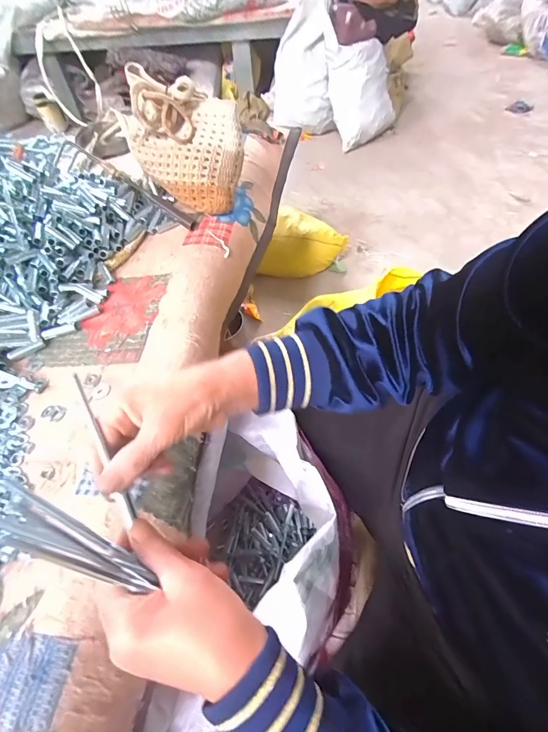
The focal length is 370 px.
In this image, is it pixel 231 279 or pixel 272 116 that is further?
pixel 272 116

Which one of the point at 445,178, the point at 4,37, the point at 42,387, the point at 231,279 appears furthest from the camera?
the point at 4,37

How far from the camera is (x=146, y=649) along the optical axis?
0.217 m

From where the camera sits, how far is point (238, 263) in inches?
23.45

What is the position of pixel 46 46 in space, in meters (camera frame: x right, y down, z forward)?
(-1.224, -1.719, 2.011)

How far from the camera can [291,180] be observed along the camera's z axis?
171.5cm

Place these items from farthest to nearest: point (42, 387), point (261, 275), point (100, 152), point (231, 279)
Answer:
point (261, 275)
point (100, 152)
point (231, 279)
point (42, 387)

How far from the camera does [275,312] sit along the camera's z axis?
1309mm

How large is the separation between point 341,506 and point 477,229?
1.427 m

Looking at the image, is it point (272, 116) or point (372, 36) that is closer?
point (372, 36)

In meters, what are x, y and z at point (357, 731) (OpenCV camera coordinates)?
(0.048, 0.208, 0.213)

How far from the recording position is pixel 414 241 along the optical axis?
57.49 inches

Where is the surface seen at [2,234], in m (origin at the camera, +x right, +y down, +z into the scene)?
(-0.365, -0.177, 0.503)

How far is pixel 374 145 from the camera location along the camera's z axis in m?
1.930

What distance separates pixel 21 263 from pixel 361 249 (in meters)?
1.157

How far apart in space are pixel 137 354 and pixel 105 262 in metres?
0.201

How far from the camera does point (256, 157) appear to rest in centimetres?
77.8

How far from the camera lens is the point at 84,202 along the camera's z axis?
57.5 cm

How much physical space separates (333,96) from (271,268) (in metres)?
1.211

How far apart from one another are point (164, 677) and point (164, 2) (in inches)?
101.12

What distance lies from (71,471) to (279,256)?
104.4 cm

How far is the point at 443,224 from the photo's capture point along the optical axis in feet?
4.883

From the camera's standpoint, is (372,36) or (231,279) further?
(372,36)
